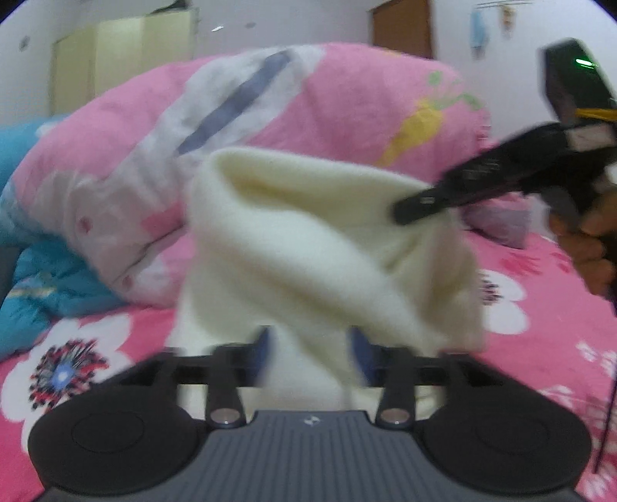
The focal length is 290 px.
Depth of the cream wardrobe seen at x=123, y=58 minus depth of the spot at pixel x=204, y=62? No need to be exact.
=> 97 centimeters
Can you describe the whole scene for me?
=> A cream cloth is being held up over a bed covered with a pink flowered sheet, with a black gripper at the bottom and another black tool gripping the cloth from the right. Behind it is a heap of pink and white bedding with turquoise fabric on the left. The background shows pale walls, a beige cabinet and something brown like a door.
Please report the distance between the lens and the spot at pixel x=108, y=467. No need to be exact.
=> 4 centimeters
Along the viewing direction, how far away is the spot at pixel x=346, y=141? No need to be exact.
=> 43 centimeters
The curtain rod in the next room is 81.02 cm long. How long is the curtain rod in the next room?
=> 81.02 cm
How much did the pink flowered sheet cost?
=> I can't tell from the photo.
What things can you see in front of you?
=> I can see a cream cloth, a pink flowered bed sheet, a pile of pink and white bedding, some turquoise fabric, black gripper parts, and part of a hand.
